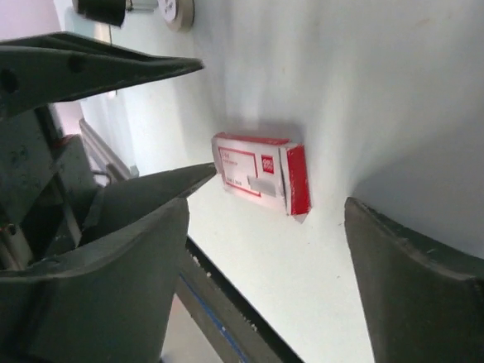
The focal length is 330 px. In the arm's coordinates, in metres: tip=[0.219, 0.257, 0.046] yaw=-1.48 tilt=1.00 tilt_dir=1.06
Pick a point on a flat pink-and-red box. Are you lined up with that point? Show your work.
Flat pink-and-red box: pixel (261, 176)
Where the gripper would land if it went straight down: (298, 191)
Gap right in the picture ≈ -0.025 m
Gap up in the picture ≈ 0.000 m
Picture right, in the arm's axes = (cos(yaw), sin(yaw)) = (cos(-1.48), sin(-1.48)) = (0.091, -0.996)
Picture up, in the arm's axes = (-sin(yaw), cos(yaw)) = (0.996, 0.091)
Move = gap right × picture right + gap up × picture up = -0.025 × (0.091, -0.996) + 0.000 × (0.996, 0.091) = (-0.002, 0.025) m
New position = tip + move = (0.219, 0.257) + (-0.002, 0.025) = (0.217, 0.282) m
Length of the move = √((-0.002)² + 0.025²) = 0.025 m
Lined up (within 0.02 m)? 0.025 ≥ 0.02, so no
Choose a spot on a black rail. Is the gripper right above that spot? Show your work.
Black rail: pixel (222, 312)
Where the gripper would land if it went straight down: (298, 191)
Gap right in the picture ≈ -0.121 m
Gap up in the picture ≈ -0.193 m
Picture right, in the arm's axes = (cos(yaw), sin(yaw)) = (cos(-1.48), sin(-1.48)) = (0.091, -0.996)
Picture up, in the arm's axes = (-sin(yaw), cos(yaw)) = (0.996, 0.091)
Move = gap right × picture right + gap up × picture up = -0.121 × (0.091, -0.996) + (-0.193) × (0.996, 0.091) = (-0.203, 0.103) m
New position = tip + move = (0.219, 0.257) + (-0.203, 0.103) = (0.016, 0.360) m
Length of the move = √((-0.203)² + 0.103²) = 0.228 m
Lined up (within 0.02 m)? 0.228 ≥ 0.02, so no
